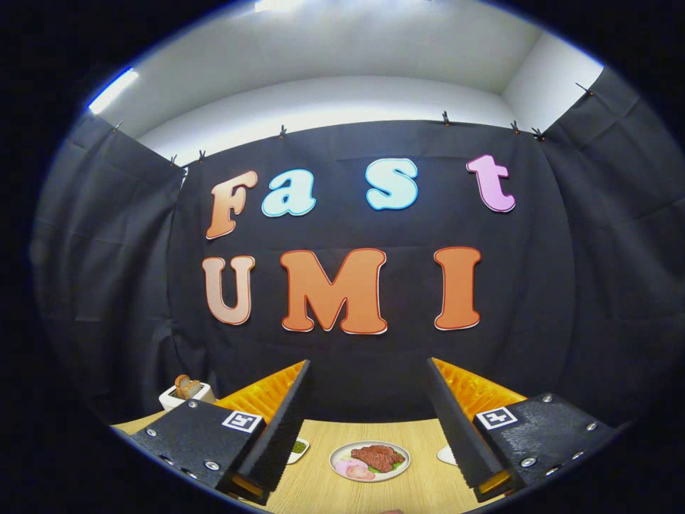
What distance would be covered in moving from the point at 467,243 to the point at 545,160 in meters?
0.647

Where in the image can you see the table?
(321,492)

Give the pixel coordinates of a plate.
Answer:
(369,461)

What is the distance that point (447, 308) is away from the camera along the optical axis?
680 mm

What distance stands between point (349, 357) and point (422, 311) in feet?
0.983

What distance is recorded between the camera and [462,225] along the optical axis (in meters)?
0.714

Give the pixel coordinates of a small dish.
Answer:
(298,448)

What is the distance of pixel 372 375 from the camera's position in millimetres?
687

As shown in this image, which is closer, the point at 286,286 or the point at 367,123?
the point at 286,286

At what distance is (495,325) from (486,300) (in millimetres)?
106

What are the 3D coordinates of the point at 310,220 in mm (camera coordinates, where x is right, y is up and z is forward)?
(-120, 150, 840)

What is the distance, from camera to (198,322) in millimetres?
908

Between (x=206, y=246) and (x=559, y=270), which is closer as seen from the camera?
(x=559, y=270)

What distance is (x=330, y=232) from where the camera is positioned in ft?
2.663

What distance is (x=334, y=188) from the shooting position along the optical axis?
2.775 feet

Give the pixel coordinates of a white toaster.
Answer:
(187, 391)

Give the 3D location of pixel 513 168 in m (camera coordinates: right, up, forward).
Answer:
(0.683, 0.436, 0.704)

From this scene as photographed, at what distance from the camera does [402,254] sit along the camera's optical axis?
740mm

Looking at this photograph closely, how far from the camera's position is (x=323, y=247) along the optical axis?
80.6cm

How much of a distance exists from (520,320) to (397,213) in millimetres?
623
